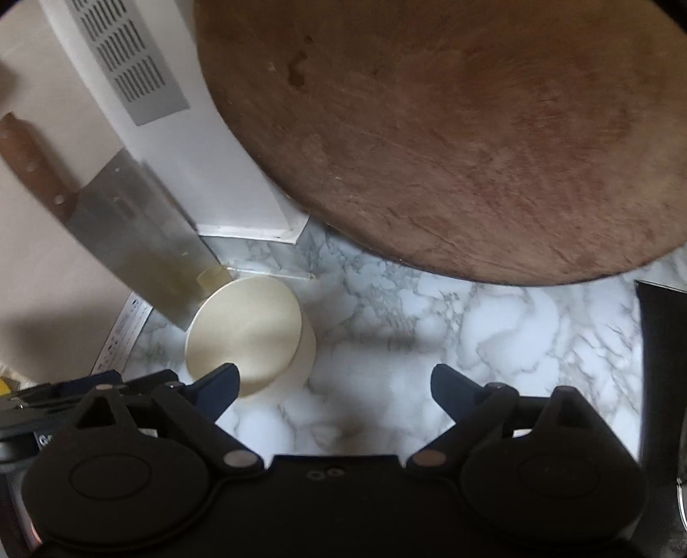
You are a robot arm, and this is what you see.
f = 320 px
Depth-wise, of the spot at pixel <449, 110> and the spot at pixel <333, 539>, the nearer is the spot at pixel <333, 539>.
Seen from the camera, the spot at pixel <371, 217> lies at a depth of 0.244 m.
Checking the spot at pixel <128, 285> against the spot at pixel <136, 89>, the farther from the camera turns out to be the spot at pixel <128, 285>.
Measured from the camera, the spot at pixel <363, 372> is 0.270 m away.
The 3D distance between the spot at pixel <333, 539> and the spot at pixel <371, 217> comes to 0.229 m.
